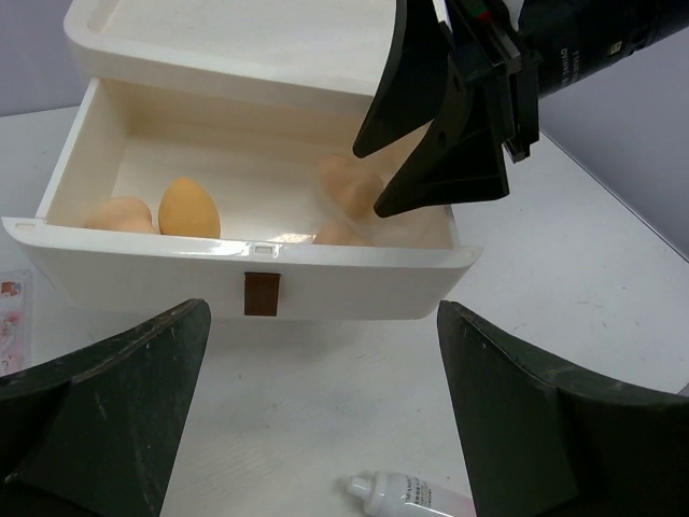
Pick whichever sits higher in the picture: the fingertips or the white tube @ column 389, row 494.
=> the fingertips
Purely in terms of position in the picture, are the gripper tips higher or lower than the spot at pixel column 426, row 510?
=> higher
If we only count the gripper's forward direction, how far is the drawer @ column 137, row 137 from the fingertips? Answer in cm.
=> 21.1 centimetres
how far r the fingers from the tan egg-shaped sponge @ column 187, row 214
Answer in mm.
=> 164 millimetres
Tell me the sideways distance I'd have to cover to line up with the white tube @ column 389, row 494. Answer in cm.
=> right by 4.8 centimetres
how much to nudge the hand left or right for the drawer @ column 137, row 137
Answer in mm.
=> left by 158 millimetres
